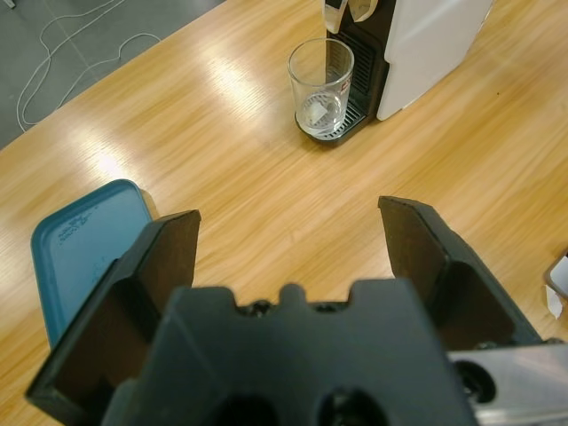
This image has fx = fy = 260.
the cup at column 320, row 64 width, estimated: 64 mm.
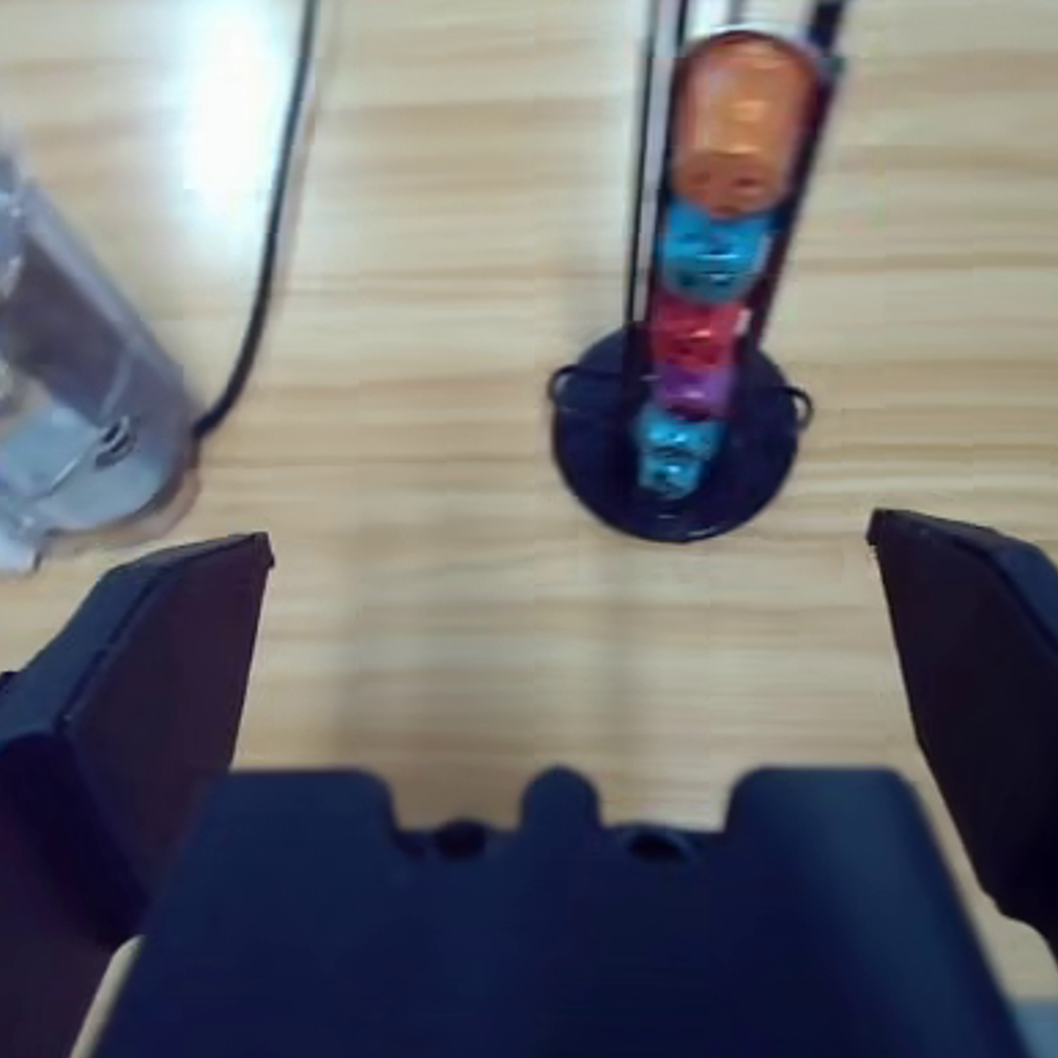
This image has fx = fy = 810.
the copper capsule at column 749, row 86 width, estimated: 28 mm.
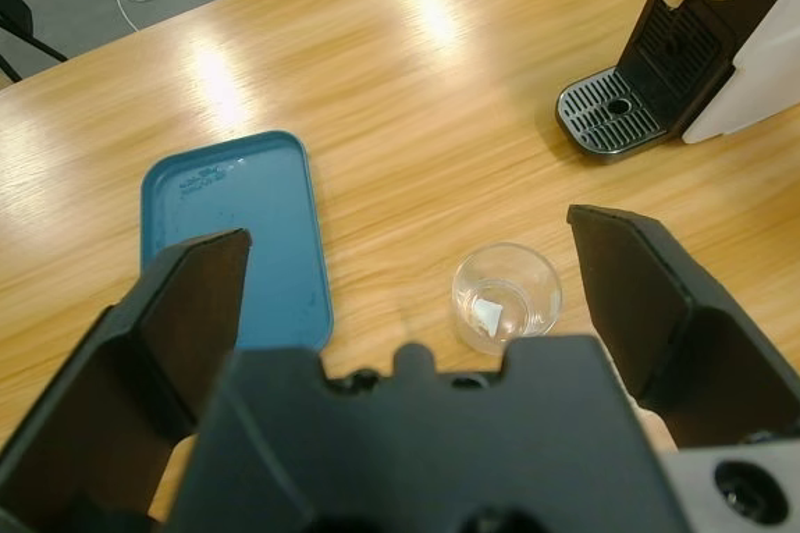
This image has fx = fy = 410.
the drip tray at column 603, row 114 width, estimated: 75 mm.
